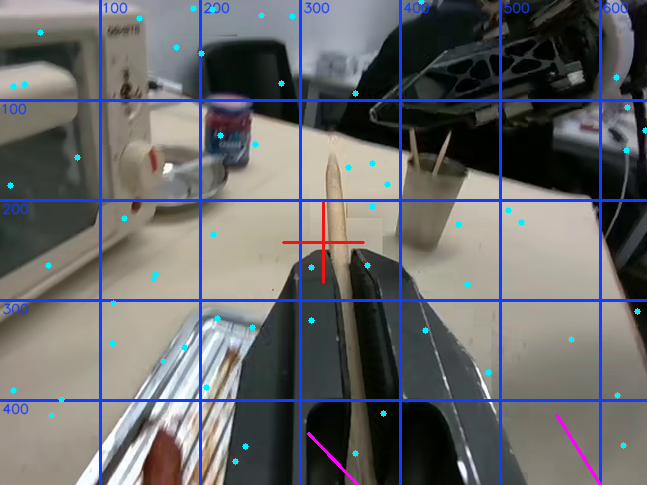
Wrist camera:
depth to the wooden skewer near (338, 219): 0.118 meters
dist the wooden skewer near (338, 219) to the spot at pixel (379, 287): 0.045 meters
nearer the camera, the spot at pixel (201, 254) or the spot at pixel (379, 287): the spot at pixel (379, 287)
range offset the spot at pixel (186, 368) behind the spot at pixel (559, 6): 0.081 meters
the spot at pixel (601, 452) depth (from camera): 0.291 meters
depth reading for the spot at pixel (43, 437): 0.229 meters
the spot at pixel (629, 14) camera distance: 0.203 meters
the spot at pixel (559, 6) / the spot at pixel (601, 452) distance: 0.268 meters
